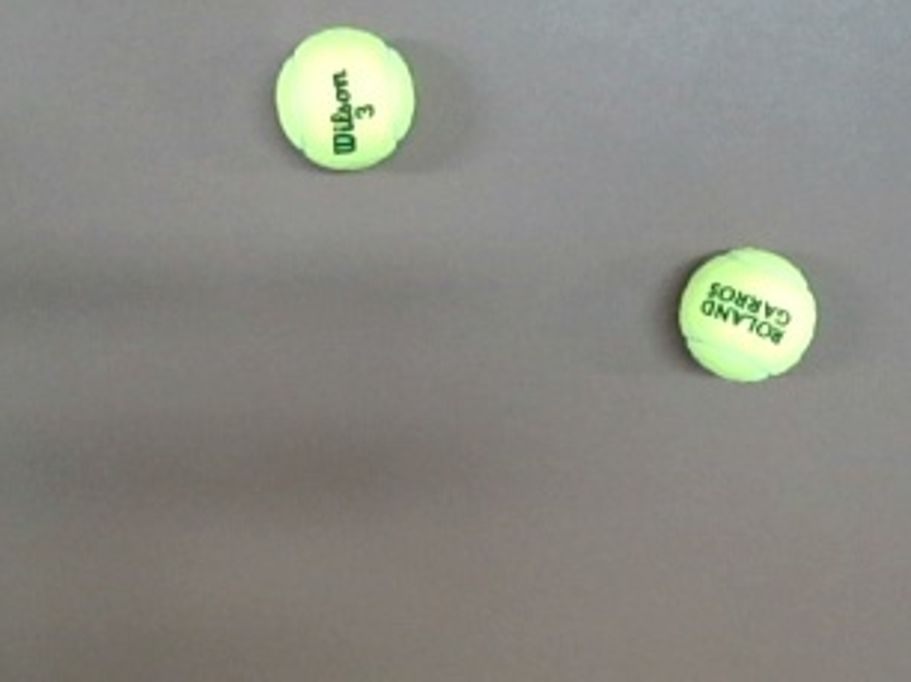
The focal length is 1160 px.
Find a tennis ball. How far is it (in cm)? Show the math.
Location: (346, 87)
Opposite edges: (343, 28), (343, 168)
Size in pixels = 168 − 28 = 140 px
True size ≈ 6.7 cm
Depth = focal length × true size / size in pixels = 1160 × 6.7 / 140 = 55.5 cm
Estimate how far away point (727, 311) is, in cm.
57.1
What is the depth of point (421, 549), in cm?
66.1
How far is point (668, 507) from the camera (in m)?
0.65
